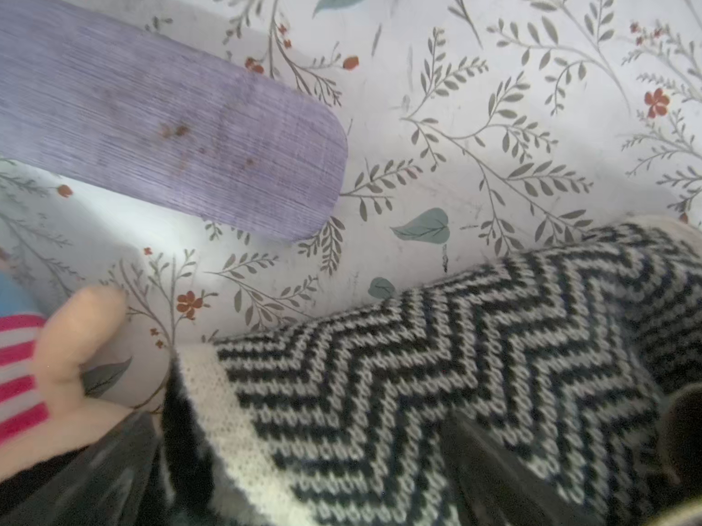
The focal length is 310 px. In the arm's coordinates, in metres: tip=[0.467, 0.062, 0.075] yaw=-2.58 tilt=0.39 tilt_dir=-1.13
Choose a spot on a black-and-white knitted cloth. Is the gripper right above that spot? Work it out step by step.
Black-and-white knitted cloth: at (555, 340)
Where the gripper would land: (306, 427)
Offset right in the picture ≈ 0.090 m
Offset up in the picture ≈ 0.020 m
Picture right, in the arm's axes = (cos(yaw), sin(yaw)) = (cos(-2.58), sin(-2.58)) = (-0.846, -0.533)
Picture up, in the arm's axes = (-sin(yaw), cos(yaw)) = (0.533, -0.846)
Move = offset right × picture right + offset up × picture up = 0.090 × (-0.846, -0.533) + 0.020 × (0.533, -0.846) = (-0.065, -0.065) m
Target = tip + move = (0.467, 0.062) + (-0.065, -0.065) = (0.402, -0.003) m
Distance to move = √((-0.065)² + (-0.065)²) = 0.092 m
Lined up (within 0.02 m)? 0.092 ≥ 0.02, so no
